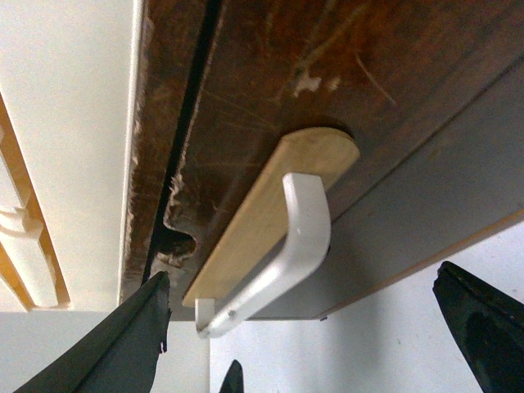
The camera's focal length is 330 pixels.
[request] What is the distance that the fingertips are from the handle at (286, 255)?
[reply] about 1.0 centimeters
